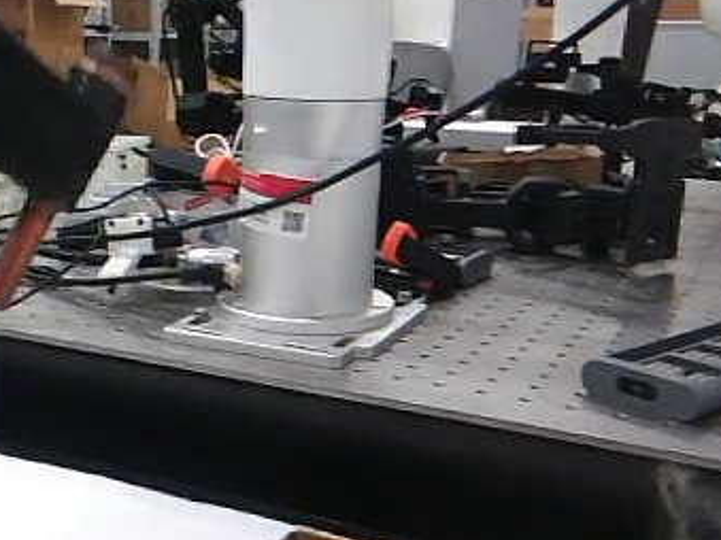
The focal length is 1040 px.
- Is the surface at [668, 105] less than 3000 mm away from where the picture was taken? (Y/N)
- Y
- i need the depth for the surface at [656, 220]
- 942 mm
- Can you measure the surface at [668, 105] to the surface at [75, 443]?
- 916 mm
